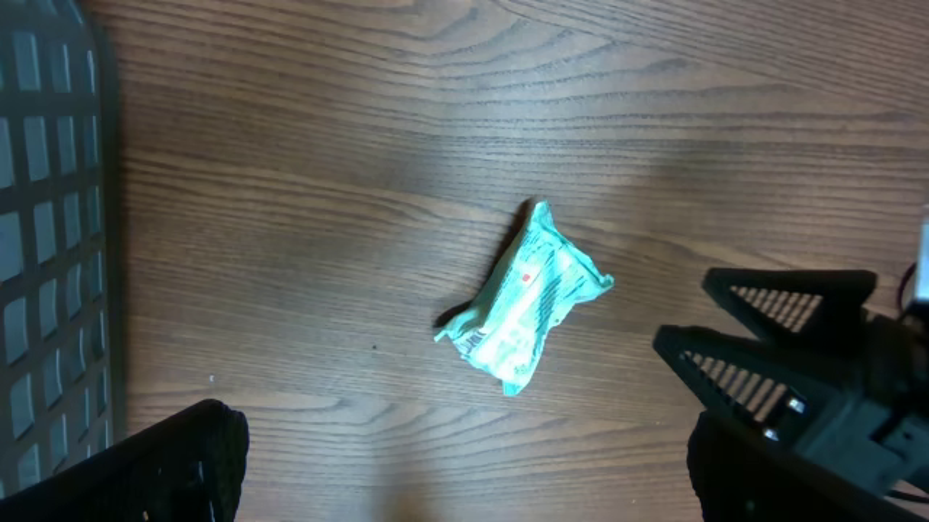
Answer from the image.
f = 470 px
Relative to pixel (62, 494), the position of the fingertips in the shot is higher.
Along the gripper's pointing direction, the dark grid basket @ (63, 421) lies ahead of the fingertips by 10.5 centimetres.
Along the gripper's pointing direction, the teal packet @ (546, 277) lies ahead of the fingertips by 20.6 centimetres.
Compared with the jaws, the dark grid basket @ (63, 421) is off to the left.
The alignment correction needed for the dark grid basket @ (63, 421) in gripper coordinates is 20.3 centimetres left and 10.4 centimetres down.
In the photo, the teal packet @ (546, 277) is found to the right of the gripper.
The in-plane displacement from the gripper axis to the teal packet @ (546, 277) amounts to 5.4 centimetres right and 7.4 centimetres down.
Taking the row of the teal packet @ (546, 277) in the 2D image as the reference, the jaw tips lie below it.
